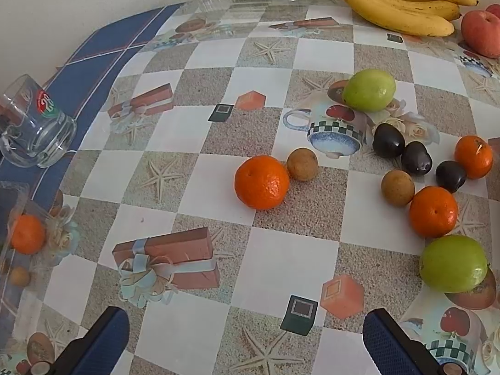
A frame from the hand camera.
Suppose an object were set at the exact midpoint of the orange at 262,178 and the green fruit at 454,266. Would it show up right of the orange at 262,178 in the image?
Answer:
yes
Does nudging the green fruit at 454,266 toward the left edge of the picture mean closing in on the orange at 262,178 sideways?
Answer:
yes
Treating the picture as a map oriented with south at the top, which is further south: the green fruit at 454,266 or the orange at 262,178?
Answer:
the orange
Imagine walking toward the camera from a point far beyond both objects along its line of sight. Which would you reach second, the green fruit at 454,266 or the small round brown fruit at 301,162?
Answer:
the green fruit
